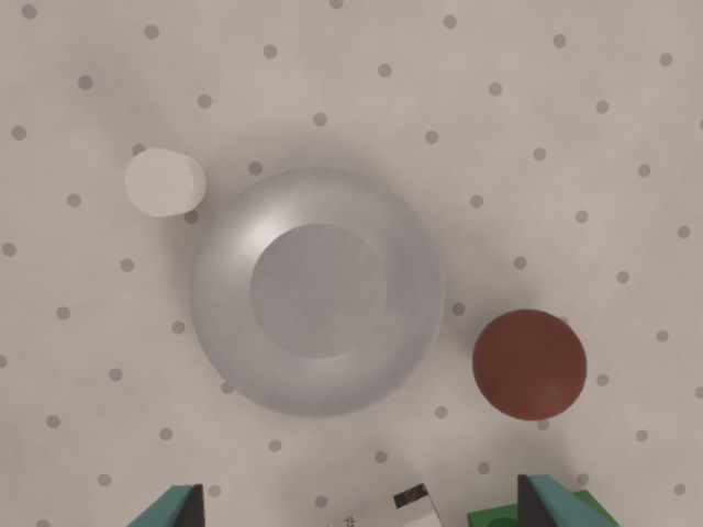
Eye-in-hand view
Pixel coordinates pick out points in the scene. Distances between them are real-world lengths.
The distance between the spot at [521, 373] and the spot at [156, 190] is 0.21 metres.
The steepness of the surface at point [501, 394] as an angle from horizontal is 52°.
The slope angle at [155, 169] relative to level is 0°.
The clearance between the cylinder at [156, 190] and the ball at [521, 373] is 0.17 metres.
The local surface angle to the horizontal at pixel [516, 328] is 62°.
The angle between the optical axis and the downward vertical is 8°.
